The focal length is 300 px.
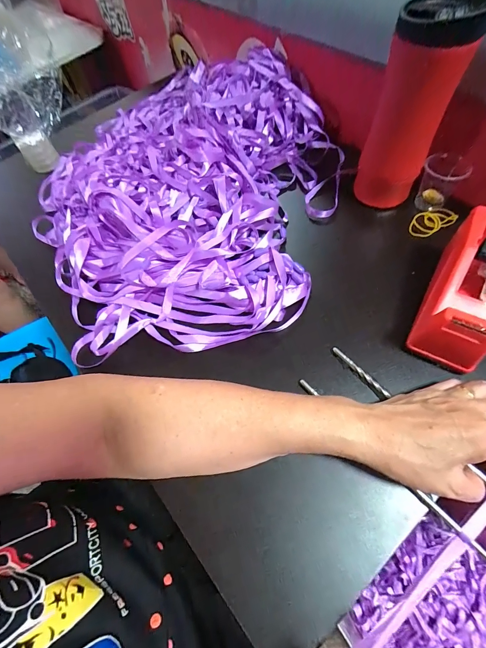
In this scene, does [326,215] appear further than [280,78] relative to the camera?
No

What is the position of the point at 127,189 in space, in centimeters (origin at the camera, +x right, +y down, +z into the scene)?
(-16.3, -18.9, 42.6)

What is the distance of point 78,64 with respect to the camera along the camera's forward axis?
1129 mm

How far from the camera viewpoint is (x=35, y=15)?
45.36 inches

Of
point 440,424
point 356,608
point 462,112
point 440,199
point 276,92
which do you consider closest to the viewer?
point 440,424

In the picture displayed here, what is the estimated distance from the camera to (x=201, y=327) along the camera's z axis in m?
0.351

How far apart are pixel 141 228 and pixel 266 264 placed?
16.8 centimetres

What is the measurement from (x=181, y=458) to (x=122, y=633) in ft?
0.418

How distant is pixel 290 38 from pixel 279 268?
1.201 ft

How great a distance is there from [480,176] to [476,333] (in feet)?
0.830

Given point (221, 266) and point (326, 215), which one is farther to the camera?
point (326, 215)

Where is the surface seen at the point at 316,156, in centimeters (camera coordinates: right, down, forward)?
(11.3, -26.1, 47.8)

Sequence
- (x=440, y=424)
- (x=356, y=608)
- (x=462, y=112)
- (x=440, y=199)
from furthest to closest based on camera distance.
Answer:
1. (x=356, y=608)
2. (x=440, y=199)
3. (x=462, y=112)
4. (x=440, y=424)

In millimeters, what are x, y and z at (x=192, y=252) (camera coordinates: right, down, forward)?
(-61, -85, 360)

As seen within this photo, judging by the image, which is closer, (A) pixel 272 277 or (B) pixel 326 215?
(A) pixel 272 277

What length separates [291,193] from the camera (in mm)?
452

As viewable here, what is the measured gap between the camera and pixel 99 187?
0.390 metres

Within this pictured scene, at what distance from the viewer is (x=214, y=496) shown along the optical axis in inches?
10.73

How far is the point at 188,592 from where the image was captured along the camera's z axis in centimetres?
33.1

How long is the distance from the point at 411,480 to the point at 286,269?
232 millimetres

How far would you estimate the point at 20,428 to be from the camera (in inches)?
8.22

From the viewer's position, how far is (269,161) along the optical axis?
1.555 ft

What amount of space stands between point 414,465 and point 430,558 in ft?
1.686
